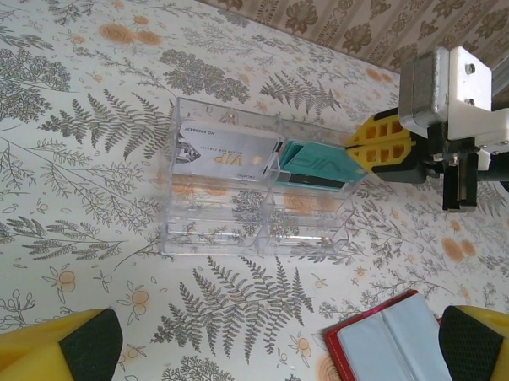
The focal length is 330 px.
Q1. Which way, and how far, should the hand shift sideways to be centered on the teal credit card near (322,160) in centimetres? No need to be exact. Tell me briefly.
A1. Looks like 4 cm to the right.

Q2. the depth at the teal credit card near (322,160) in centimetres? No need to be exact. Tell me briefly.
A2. Around 32 cm.

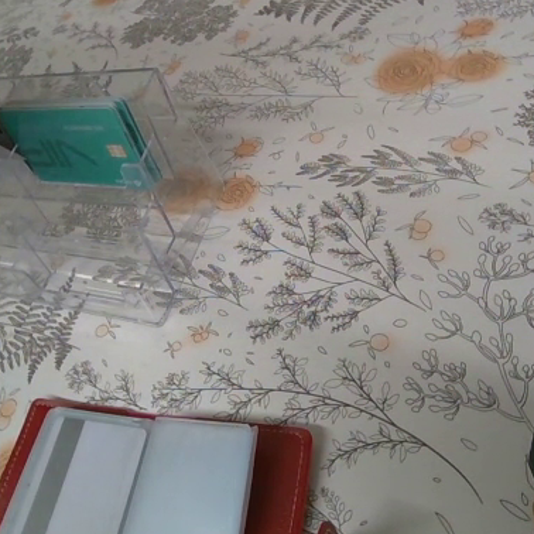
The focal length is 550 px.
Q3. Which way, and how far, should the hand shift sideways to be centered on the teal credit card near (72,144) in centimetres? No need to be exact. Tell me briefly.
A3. Looks like 10 cm to the left.

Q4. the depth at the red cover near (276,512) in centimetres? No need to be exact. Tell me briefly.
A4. Around 23 cm.

